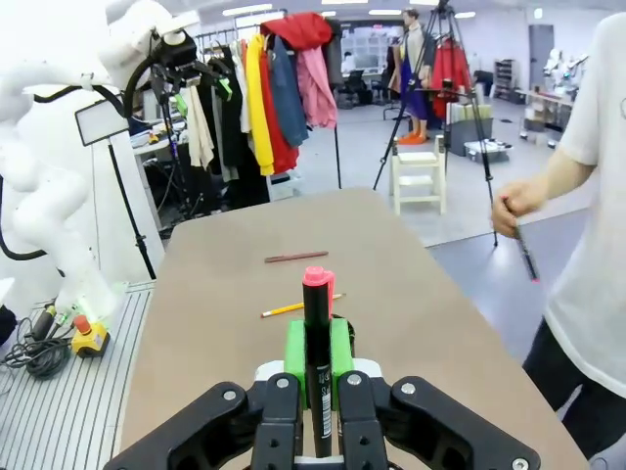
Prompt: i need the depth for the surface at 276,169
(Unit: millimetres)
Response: 1953

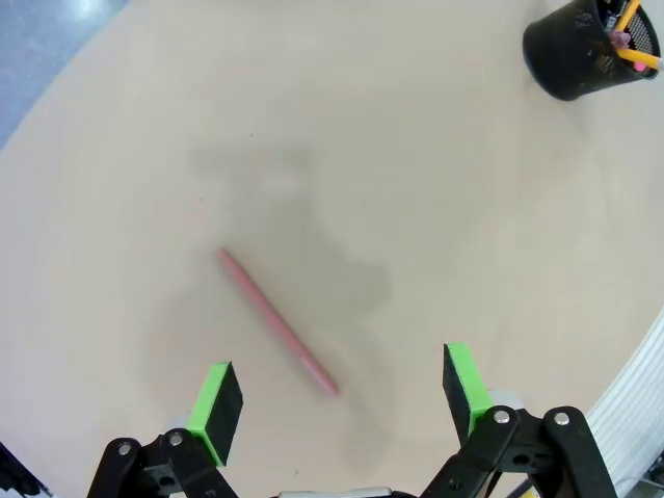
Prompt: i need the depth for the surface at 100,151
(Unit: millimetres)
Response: 241

